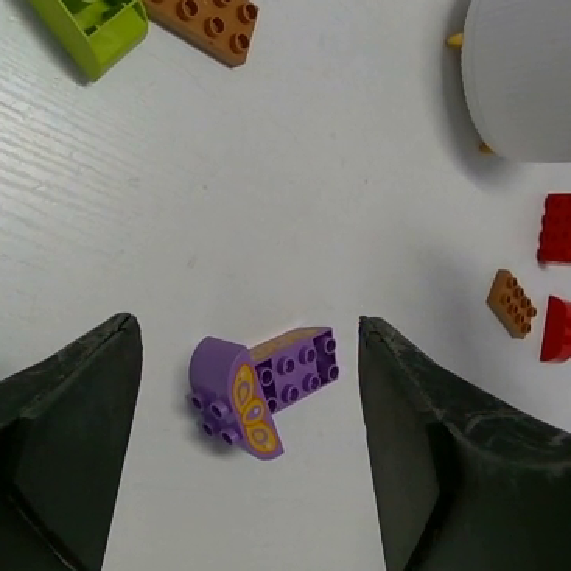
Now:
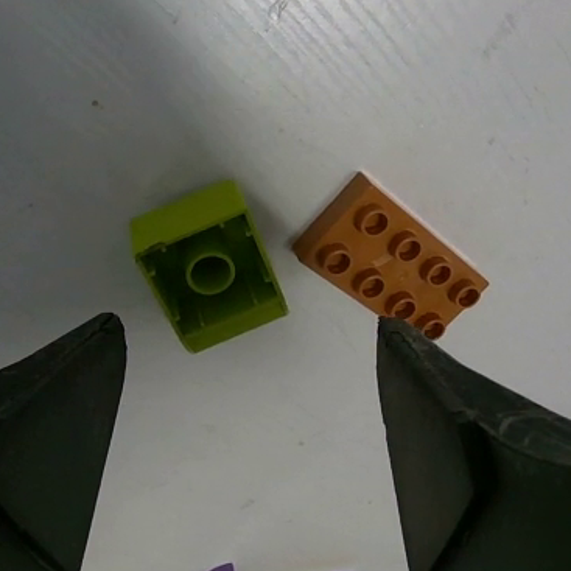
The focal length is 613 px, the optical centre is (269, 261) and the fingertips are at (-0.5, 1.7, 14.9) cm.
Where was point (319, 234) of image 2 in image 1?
out of view
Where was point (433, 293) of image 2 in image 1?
[228, 12]
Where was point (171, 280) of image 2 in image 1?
out of view
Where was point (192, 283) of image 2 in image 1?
out of view
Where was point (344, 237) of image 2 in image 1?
out of view
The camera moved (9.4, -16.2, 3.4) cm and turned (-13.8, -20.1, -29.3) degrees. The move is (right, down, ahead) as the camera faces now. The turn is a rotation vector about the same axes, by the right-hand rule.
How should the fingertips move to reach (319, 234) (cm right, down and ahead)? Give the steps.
Same point in image 1: out of view, so can't triangulate
Depth by eye: about 18.4 cm
Right of the camera = (x - centre x) * depth / focal length = (319 - 269) * 18.4 / 613 = 1.5 cm
Down from the camera = (y - centre y) * depth / focal length = (234 - 261) * 18.4 / 613 = -0.8 cm
From the fingertips = (right, down, depth) - fingertips = (1.5, -0.8, 18.4) - (-0.5, 1.7, 14.9) = (2.0, -2.5, 3.5) cm
Would closing now pinch that exact spot? no
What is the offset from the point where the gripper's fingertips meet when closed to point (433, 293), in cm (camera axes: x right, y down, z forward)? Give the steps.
Same point in image 1: (228, 12)
Lens distortion: small
Without the rotation = (228, 12) rotated by (13.8, 20.1, 29.3) degrees = (655, -131)
Disparity in y = -131 - 293 = -424 px
Pixels from centre = -131 - 261 = -392 px
Depth = (focal length * move down - pixels from centre * move ahead) / disparity = (613 * (-16.2) - (-392) * 3.4) / (-424) = (-9930.6 - (-1332.8)) / (-424) = -8597.8 / (-424) = 20.3 cm
Right of the camera = (x - centre x) * depth / focal length = (433 - 269) * 20.3 / 613 = 5.4 cm
Down from the camera = (y - centre y) * depth / focal length = (293 - 261) * 20.3 / 613 = 1.1 cm
From the fingertips = (right, down, depth) - fingertips = (5.4, 1.1, 20.3) - (-0.5, 1.7, 14.9) = (5.9, -0.6, 5.4) cm
Would closing now pinch that exact spot? no
